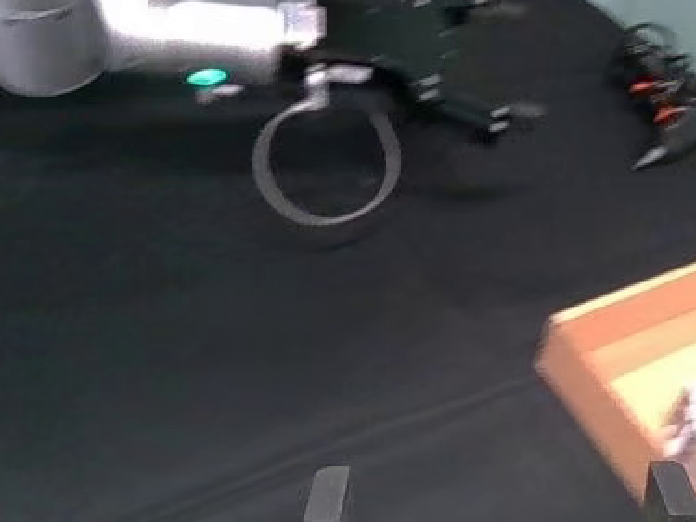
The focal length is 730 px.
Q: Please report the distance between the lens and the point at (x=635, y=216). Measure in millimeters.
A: The camera is 492 mm from the point at (x=635, y=216).
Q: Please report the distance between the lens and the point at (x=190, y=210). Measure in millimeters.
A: The camera is 465 mm from the point at (x=190, y=210).
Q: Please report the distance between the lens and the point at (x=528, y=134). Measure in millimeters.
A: The camera is 553 mm from the point at (x=528, y=134).
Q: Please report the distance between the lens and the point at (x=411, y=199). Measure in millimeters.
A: The camera is 486 mm from the point at (x=411, y=199).
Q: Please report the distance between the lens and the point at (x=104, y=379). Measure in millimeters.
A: The camera is 375 mm from the point at (x=104, y=379).
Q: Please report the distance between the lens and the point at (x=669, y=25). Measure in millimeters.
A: The camera is 1004 mm from the point at (x=669, y=25).
